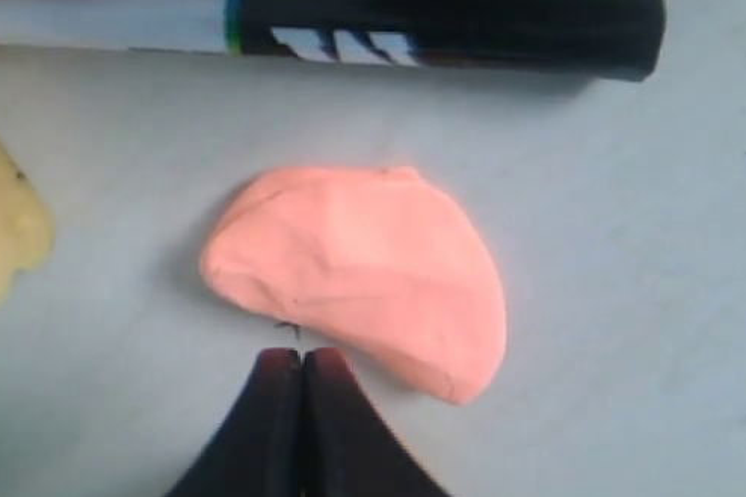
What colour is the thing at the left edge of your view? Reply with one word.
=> Yellow
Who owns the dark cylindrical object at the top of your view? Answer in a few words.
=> I can't tell from the photo.
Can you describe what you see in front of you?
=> A soft-looking, salmon-pink lump with a rounded, bean-like shape lies on a pale grey surface, just beyond my dark gripper tips. Above it is part of a dark cylindrical object with white markings and a lighter section on its left. A bit of something yellow shows at the left edge.
Move the jaws to point at the marker at pixel x=268, y=15: how far each way, in cm? A rough figure will do. Write numbers in words.
=> Left one centimetre and up six centimetres
